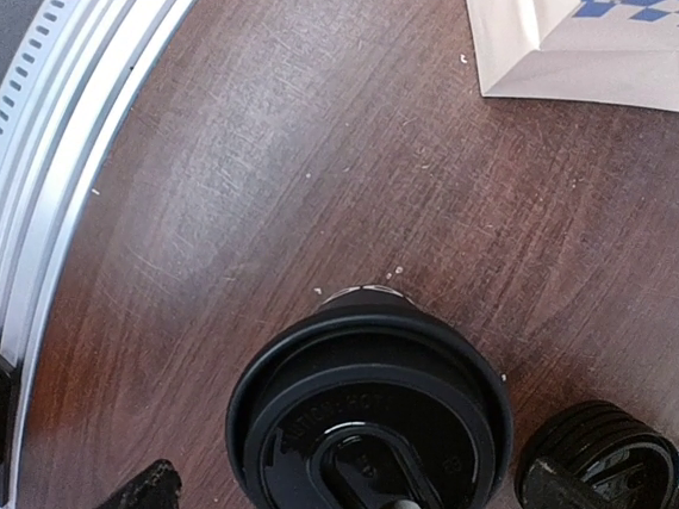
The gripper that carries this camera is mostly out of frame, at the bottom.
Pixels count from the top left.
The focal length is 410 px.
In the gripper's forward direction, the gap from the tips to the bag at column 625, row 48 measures 8 centimetres.
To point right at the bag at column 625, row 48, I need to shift 11 centimetres to the right and 12 centimetres up.
